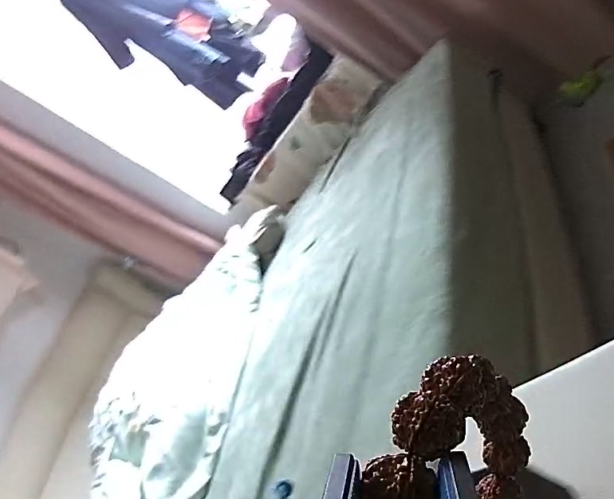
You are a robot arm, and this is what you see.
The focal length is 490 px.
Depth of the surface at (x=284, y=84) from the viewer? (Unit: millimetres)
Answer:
2272 mm
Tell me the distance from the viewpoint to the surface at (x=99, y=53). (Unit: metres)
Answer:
2.193 m
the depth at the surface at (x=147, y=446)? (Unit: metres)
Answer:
0.996 m
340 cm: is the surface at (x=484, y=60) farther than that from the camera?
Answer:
no
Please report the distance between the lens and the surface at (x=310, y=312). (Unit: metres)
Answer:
0.925 m
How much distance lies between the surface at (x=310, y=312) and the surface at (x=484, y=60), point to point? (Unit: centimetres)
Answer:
101.3 cm
